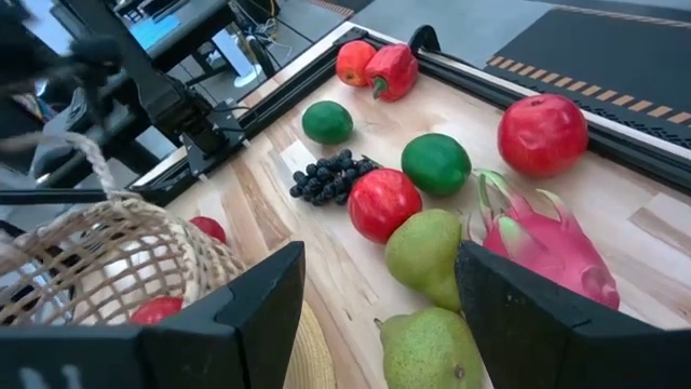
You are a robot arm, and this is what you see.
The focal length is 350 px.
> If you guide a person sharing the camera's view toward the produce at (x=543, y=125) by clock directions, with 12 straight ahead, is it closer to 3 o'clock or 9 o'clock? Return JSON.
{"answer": "3 o'clock"}
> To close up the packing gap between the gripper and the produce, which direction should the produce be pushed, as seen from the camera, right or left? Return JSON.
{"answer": "left"}
